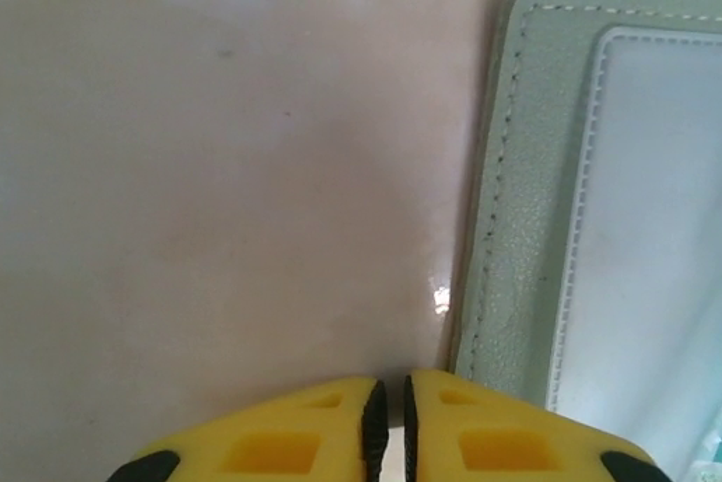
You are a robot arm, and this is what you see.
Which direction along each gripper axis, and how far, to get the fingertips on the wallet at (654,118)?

right 1.7 inches, then up 1.7 inches, then forward 0.6 inches

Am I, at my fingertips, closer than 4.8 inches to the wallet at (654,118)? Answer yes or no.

yes

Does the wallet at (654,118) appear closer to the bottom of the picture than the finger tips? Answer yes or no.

no

